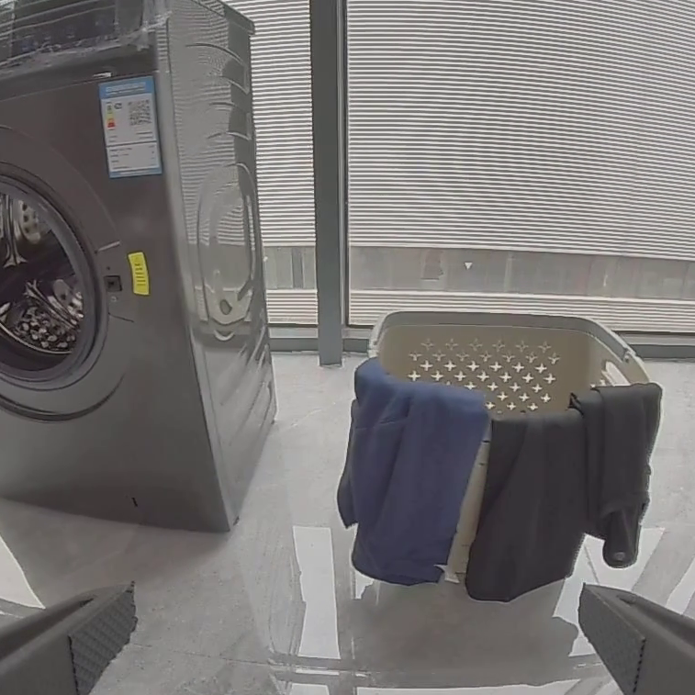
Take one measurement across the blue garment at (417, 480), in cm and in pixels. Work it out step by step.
Real span ≈ 15.1 cm
Opposite edges: (346, 459), (464, 495)
Apparent span = √((464 - 346)² + (495 - 459)²) = 123 px
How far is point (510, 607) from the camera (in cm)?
64.5
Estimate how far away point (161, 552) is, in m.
0.750
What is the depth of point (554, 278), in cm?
133.9
